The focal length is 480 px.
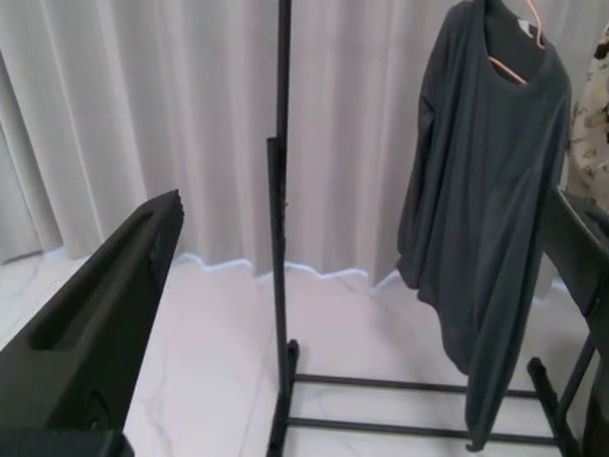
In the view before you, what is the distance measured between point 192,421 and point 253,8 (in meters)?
1.115

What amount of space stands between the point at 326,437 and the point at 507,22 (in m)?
1.005

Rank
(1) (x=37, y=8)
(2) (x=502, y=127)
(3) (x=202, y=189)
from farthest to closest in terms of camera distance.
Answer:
(3) (x=202, y=189) > (1) (x=37, y=8) > (2) (x=502, y=127)

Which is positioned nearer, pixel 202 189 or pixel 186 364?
pixel 186 364

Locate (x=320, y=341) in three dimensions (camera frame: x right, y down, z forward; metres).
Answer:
(0.051, 0.348, 1.468)

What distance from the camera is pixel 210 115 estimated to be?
58.56 inches

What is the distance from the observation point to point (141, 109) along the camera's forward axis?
58.02 inches

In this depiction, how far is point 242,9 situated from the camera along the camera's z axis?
1.295 m

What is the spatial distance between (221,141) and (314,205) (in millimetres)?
376

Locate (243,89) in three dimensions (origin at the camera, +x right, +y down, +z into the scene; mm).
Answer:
(-182, -418, 1423)

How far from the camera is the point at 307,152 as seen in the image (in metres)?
1.532

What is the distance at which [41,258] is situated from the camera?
70.05 inches

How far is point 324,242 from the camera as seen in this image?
1.676m

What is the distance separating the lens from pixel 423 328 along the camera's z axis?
1519mm

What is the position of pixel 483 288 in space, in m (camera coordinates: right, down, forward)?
(0.353, 0.119, 0.920)

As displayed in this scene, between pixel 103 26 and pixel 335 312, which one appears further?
pixel 335 312

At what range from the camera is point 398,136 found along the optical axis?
1.452 meters

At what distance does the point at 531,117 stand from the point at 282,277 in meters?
0.571

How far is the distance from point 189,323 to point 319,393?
48.1 cm

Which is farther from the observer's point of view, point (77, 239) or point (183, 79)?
point (77, 239)

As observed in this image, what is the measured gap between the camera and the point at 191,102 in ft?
4.780

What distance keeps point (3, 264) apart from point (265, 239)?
0.961 metres

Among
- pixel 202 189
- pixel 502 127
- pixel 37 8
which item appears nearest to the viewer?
pixel 502 127
